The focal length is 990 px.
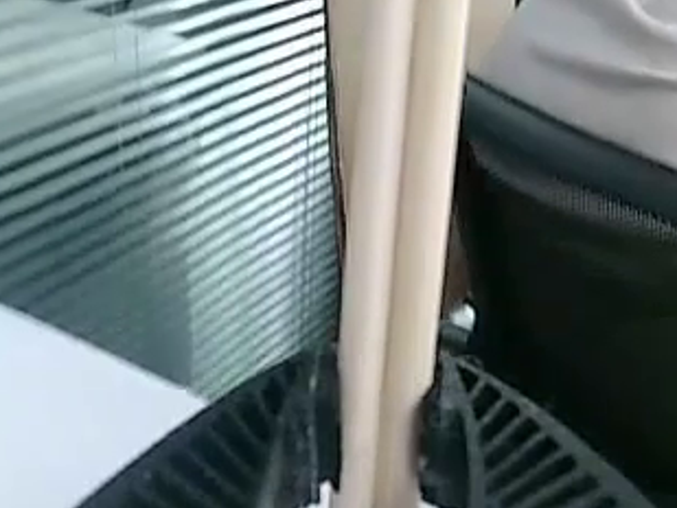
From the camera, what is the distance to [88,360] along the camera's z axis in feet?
2.020

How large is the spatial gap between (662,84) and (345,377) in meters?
0.430

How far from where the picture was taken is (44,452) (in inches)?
21.62

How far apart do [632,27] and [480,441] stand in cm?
48.1

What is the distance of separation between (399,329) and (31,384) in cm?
50.2

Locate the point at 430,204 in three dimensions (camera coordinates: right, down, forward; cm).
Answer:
(1.2, -0.6, 12.9)

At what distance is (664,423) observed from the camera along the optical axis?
55.6cm

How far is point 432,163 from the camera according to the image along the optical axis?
0.417ft

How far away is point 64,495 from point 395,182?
441 mm

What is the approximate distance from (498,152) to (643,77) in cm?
9.0

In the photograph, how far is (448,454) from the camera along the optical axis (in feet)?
0.387

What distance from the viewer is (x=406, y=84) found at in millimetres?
124

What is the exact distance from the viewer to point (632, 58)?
1.760 feet

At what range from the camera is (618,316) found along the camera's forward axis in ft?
1.756

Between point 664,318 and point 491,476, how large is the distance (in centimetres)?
44.2

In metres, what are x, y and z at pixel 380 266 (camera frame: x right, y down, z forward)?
(0.005, 0.002, 0.131)

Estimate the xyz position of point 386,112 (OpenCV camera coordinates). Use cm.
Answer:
(0.6, -1.8, 12.5)

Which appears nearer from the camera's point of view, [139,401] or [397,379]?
[397,379]

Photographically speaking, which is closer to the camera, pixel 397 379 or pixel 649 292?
pixel 397 379

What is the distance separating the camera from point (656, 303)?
516 millimetres
